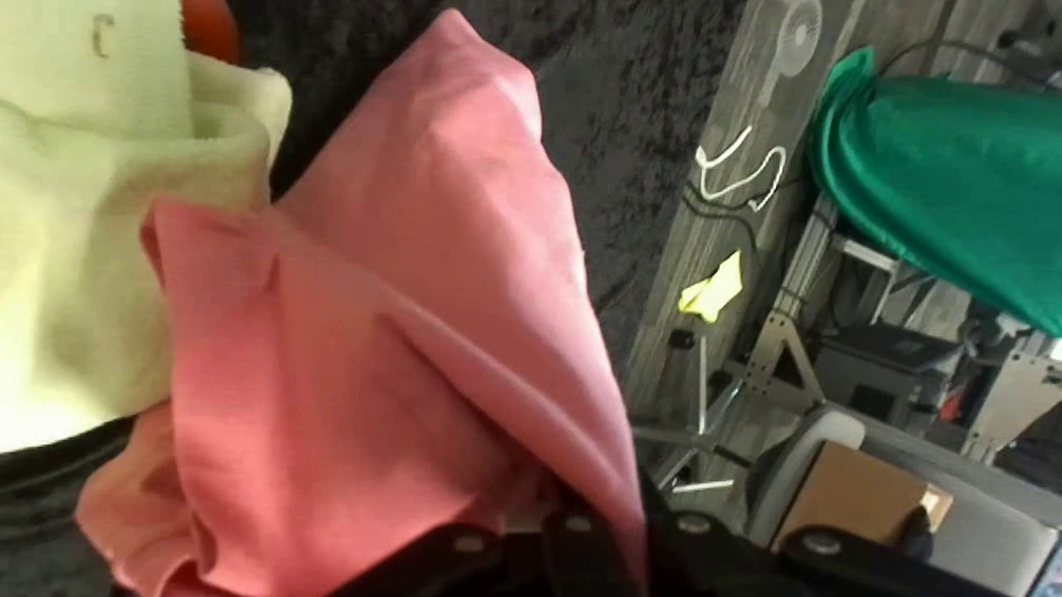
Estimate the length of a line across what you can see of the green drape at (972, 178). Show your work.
Real span ~ 62.6 cm
Opposite edges: (950, 282), (992, 86)
Span in the image = sqrt((992 - 950)**2 + (282 - 86)**2) = 200 px
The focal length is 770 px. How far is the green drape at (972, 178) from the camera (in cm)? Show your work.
Distance = focal length * real span / span in the image = 770 * 62.6 / 200 = 241.0 cm
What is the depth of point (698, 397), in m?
2.676
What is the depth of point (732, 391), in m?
2.823
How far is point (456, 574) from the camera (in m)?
0.112
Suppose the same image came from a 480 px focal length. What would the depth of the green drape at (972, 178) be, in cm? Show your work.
Distance = focal length * real span / span in the image = 480 * 62.6 / 200 = 150.2 cm
